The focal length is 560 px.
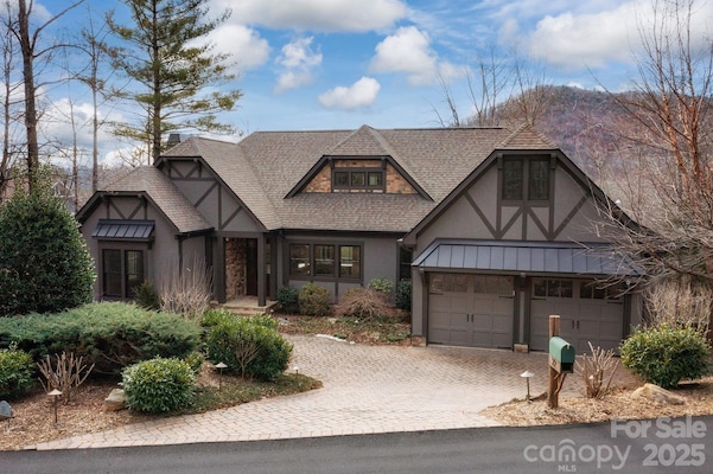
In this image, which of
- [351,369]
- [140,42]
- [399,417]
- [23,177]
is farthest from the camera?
[140,42]

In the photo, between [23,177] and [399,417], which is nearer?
[399,417]

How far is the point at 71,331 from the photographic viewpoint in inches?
407

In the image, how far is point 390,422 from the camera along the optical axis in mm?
9093

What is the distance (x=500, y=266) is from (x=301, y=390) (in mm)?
6815

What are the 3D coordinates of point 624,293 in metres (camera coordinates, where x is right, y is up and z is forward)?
(6.98, -1.47, 14.52)

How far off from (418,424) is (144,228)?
13.7 meters

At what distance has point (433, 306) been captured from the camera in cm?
1675

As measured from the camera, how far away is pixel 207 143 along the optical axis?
873 inches

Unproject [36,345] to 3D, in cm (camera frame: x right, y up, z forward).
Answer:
(-596, -202, 1032)

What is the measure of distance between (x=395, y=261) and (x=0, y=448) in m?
14.0

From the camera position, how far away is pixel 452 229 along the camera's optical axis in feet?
55.1

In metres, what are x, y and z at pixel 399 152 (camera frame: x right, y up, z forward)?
(1.77, 3.52, 23.05)

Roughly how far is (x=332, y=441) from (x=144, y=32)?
2696 cm

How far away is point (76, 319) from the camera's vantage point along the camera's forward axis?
10802mm

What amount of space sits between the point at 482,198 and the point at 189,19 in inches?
813

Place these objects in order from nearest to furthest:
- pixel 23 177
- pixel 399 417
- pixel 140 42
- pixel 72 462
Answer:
pixel 72 462 → pixel 399 417 → pixel 23 177 → pixel 140 42

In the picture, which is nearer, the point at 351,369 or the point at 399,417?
the point at 399,417

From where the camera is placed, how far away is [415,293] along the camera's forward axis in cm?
1686

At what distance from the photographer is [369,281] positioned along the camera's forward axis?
20326mm

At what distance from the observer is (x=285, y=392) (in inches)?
455

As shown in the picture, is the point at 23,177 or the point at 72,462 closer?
the point at 72,462

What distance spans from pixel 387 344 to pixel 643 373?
755cm
